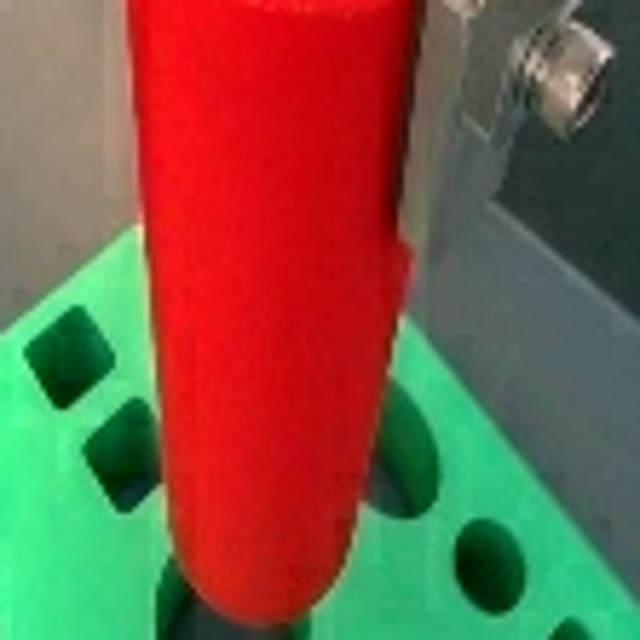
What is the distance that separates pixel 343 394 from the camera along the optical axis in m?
0.166

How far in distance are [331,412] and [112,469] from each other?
0.669ft

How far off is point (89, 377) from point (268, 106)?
0.899 ft

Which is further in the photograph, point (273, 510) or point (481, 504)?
point (481, 504)

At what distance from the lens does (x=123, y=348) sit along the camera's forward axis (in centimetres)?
34.2

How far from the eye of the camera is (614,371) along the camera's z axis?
42.3 cm

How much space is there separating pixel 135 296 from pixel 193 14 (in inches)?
9.70

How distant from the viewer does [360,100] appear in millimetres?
118

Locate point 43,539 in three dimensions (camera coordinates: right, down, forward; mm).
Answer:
(-96, 57, 309)

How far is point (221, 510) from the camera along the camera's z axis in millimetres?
190

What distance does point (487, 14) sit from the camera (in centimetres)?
10.4

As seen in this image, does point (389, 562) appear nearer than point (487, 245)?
Yes

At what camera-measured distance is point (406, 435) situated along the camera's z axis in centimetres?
36.6

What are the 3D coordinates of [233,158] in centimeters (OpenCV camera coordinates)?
(-1.2, -1.7, 12.4)

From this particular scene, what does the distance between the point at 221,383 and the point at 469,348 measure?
273 mm

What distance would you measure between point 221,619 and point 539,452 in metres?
0.149

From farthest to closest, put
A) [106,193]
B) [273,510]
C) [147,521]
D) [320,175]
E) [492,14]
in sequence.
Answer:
[106,193], [147,521], [273,510], [320,175], [492,14]

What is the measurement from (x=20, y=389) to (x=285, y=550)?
16.9 centimetres

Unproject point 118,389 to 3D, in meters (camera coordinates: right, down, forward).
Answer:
(-0.076, 0.019, 0.335)

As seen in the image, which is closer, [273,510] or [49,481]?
[273,510]

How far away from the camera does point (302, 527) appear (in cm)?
19.4

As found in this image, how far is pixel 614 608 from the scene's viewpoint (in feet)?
1.065

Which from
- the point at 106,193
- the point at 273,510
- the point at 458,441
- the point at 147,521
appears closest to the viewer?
the point at 273,510
